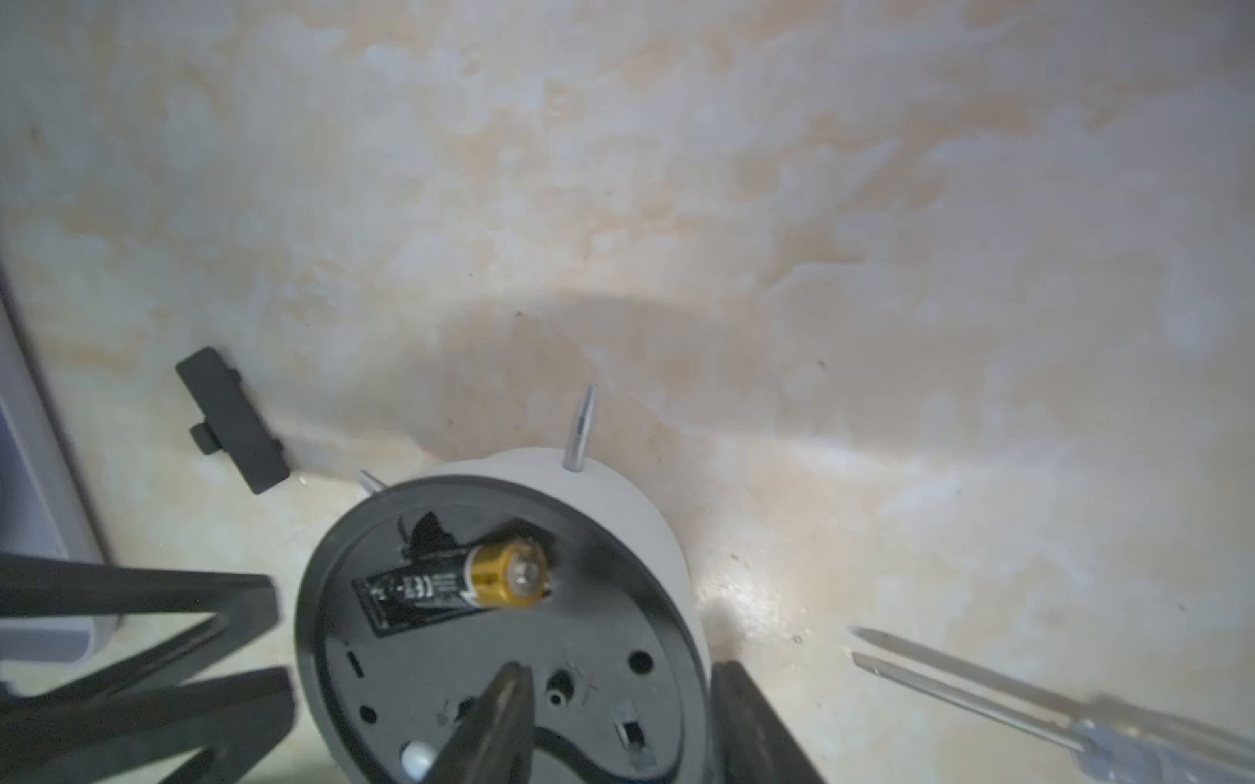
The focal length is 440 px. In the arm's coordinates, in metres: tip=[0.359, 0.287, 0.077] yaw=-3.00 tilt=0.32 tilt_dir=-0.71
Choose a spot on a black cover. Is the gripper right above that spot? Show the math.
Black cover: at (232, 419)
Where the gripper would land: (649, 647)
Gap right in the image: about -0.178 m
Gap up in the image: about 0.028 m
Image right, in the arm's axes = (cos(yaw), sin(yaw)) = (cos(-3.00), sin(-3.00)) = (-0.990, -0.141)
Image up, in the arm's axes = (-sin(yaw), cos(yaw)) = (0.141, -0.990)
Move = gap right * image right + gap up * image up = -0.178 * (-0.990, -0.141) + 0.028 * (0.141, -0.990) = (0.180, -0.003) m
New position = tip + move = (0.359, 0.287) + (0.180, -0.003) = (0.539, 0.284) m
Length of the move = sqrt(0.180^2 + (-0.003)^2) = 0.180 m
Lined up (within 0.02 m)? 0.180 >= 0.02, so no
